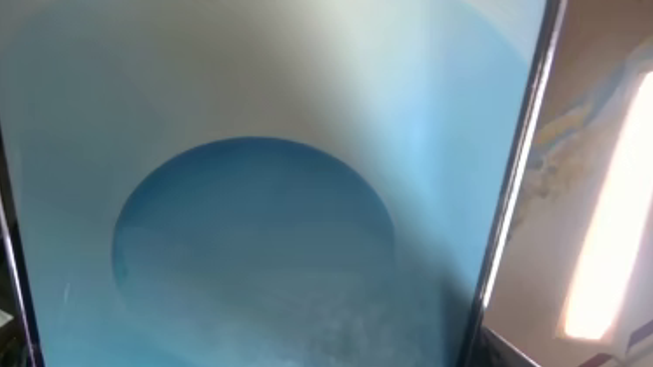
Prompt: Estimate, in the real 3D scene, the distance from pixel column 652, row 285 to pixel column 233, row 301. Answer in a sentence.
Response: As the crow flies, pixel column 652, row 285 to pixel column 233, row 301 is 2.57 metres.

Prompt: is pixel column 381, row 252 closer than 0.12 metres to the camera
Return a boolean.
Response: True

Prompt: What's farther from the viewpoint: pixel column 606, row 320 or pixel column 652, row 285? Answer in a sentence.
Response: For pixel column 606, row 320 versus pixel column 652, row 285, the deeper object is pixel column 652, row 285.

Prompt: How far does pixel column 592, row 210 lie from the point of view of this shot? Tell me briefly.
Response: The depth of pixel column 592, row 210 is 2.16 metres.

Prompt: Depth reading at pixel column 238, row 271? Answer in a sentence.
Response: The range from the camera to pixel column 238, row 271 is 0.08 metres.

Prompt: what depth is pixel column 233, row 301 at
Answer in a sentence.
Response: The z-distance from the camera to pixel column 233, row 301 is 0.08 metres.

